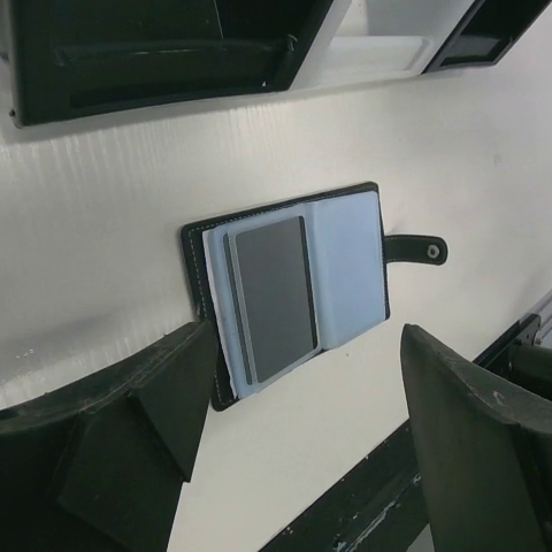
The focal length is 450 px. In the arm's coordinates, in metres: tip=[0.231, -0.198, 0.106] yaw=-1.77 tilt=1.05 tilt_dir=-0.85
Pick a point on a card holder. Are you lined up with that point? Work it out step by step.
Card holder: at (288, 275)
Spot straight below the gripper: (163, 293)
Error right in the picture ≈ 0.075 m
Error up in the picture ≈ 0.004 m
Picture right, in the arm's axes = (cos(yaw), sin(yaw)) = (cos(-1.77), sin(-1.77)) = (-0.198, -0.980)
Picture up, in the arm's axes = (-sin(yaw), cos(yaw)) = (0.980, -0.198)
Move = error right × picture right + error up × picture up = 0.075 × (-0.198, -0.980) + 0.004 × (0.980, -0.198) = (-0.011, -0.074) m
Target = tip + move = (0.231, -0.198) + (-0.011, -0.074) = (0.220, -0.272) m
Length of the move = √((-0.011)² + (-0.074)²) = 0.075 m
Lined up (within 0.02 m)? 0.075 ≥ 0.02, so no
